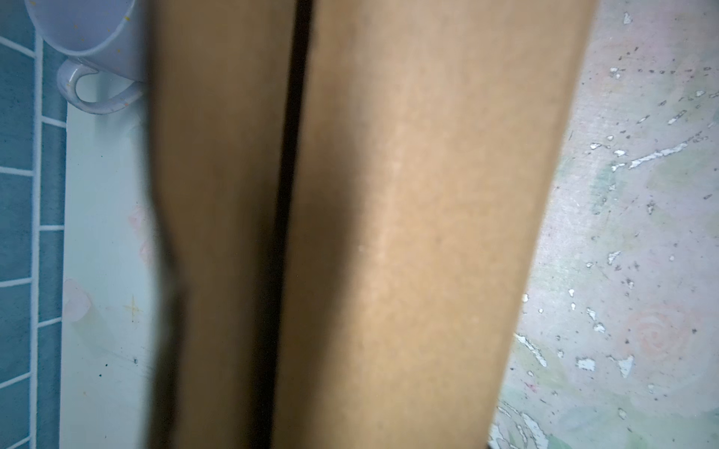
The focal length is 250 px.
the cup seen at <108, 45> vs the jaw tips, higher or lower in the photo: higher
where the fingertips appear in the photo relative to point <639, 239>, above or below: below
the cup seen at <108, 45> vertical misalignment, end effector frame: up by 123 mm
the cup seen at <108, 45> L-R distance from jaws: left by 173 mm
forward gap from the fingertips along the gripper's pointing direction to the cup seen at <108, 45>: 158 mm
